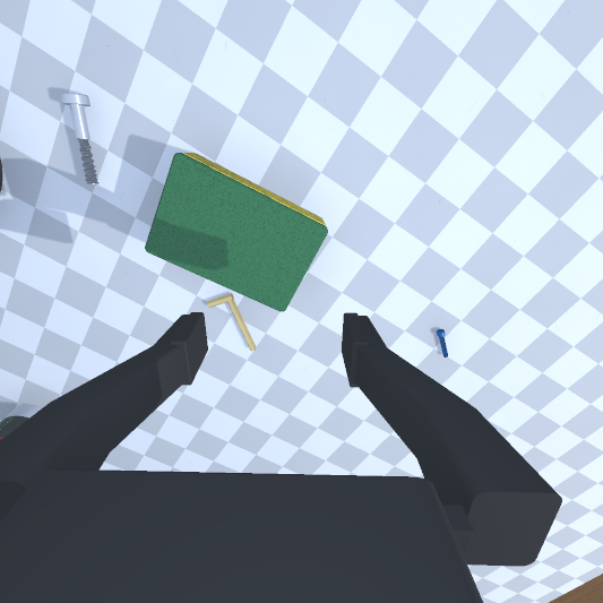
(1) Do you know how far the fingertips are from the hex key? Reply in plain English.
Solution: My estimate: 11.4 centimetres.
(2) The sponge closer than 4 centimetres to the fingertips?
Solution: no
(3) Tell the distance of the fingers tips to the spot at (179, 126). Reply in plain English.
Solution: approx 15.5 centimetres
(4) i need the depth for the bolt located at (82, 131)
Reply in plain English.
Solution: I'd estimate 20.4 centimetres.
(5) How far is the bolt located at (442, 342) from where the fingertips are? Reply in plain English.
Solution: Estimated at 18.0 centimetres.
